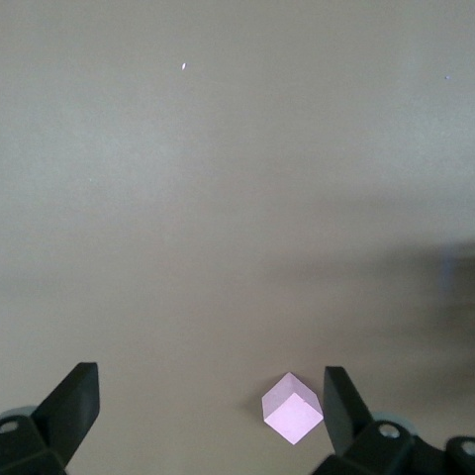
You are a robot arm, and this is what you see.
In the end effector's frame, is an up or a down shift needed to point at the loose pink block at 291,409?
down
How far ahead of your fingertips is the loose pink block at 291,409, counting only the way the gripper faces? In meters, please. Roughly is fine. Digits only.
0.36
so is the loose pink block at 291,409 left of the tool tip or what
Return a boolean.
False
